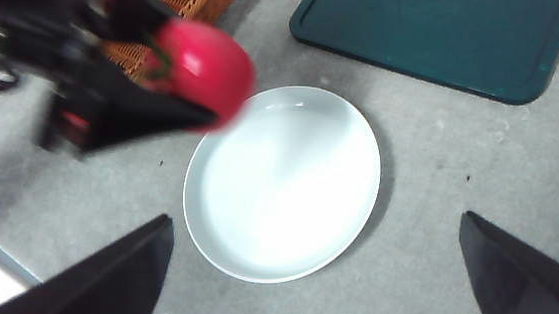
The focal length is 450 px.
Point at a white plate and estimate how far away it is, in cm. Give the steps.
Location: (281, 187)
Edge pixels: (202, 253), (364, 119)
Span in the image = √((364 − 202)² + (253 − 119)²) = 210 px
Real span ≈ 18.4 cm
Depth = focal length × real span / span in the image = 450 × 18.4 / 210 = 39.4 cm
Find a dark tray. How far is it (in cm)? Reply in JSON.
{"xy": [473, 21], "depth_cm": 44.3}
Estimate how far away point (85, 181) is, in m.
0.484
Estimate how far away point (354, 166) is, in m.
0.401
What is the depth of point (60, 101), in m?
0.256
